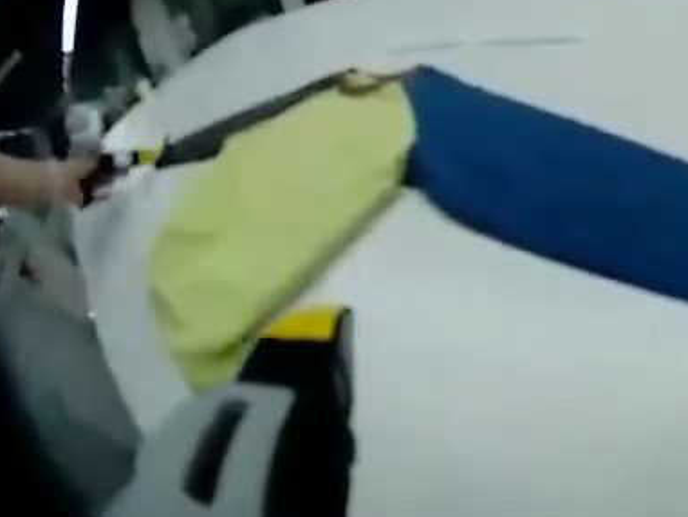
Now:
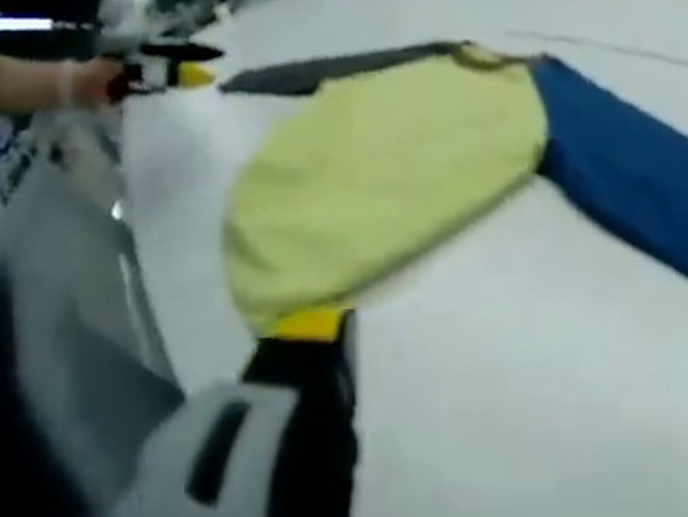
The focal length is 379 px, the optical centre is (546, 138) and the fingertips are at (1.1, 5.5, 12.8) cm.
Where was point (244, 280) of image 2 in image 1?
[168, 335]
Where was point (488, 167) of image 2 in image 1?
[359, 189]
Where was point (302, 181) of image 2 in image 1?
[206, 237]
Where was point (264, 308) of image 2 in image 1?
[186, 357]
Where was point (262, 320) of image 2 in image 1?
[188, 369]
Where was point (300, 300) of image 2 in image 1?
[213, 345]
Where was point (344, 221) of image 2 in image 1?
[240, 266]
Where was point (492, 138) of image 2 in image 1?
[363, 160]
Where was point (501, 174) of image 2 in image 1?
[368, 193]
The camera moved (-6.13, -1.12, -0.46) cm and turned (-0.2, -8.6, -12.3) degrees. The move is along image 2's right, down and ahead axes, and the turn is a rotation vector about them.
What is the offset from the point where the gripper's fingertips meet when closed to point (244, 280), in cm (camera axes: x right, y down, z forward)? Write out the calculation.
Same point in image 1: (168, 335)
Lens distortion: too large to triangulate
Estimated depth ≈ 16.8 cm
Right of the camera ≈ -18.9 cm
Down from the camera ≈ 8.8 cm
From the fingertips = (right, down, depth) - fingertips = (-18.9, 8.8, 16.8) - (1.1, 5.5, 12.8) = (-20.0, 3.3, 4.0) cm
Between the fingers? no
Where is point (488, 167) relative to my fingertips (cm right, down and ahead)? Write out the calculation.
Same point in image 1: (359, 189)
Lens distortion: too large to triangulate
Estimated depth ≈ 27.6 cm
Right of the camera = (x - centre x) * depth / focal length = (488 - 546) * 27.6 / 379 = -4.2 cm
Down from the camera = (y - centre y) * depth / focal length = (167 - 138) * 27.6 / 379 = 2.1 cm
From the fingertips = (right, down, depth) - fingertips = (-4.2, 2.1, 27.6) - (1.1, 5.5, 12.8) = (-5.3, -3.4, 14.8) cm
Between the fingers? no
